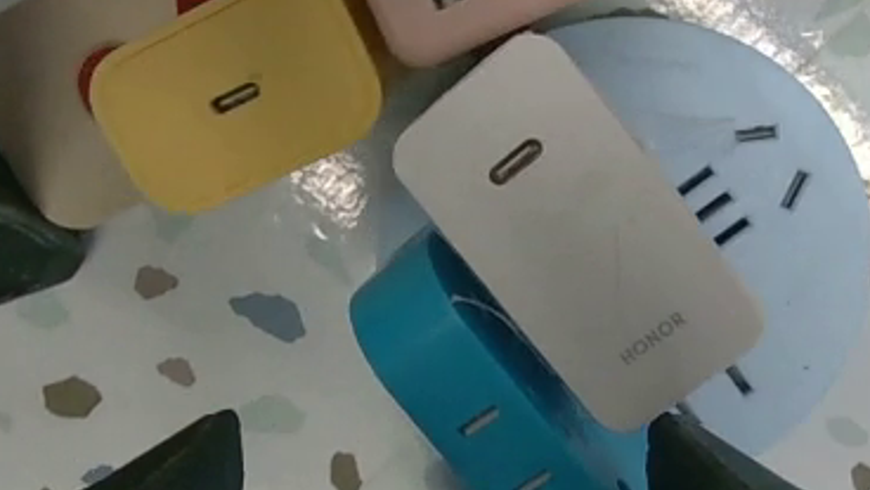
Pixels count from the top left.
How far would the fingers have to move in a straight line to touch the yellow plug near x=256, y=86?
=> 6.1 cm.
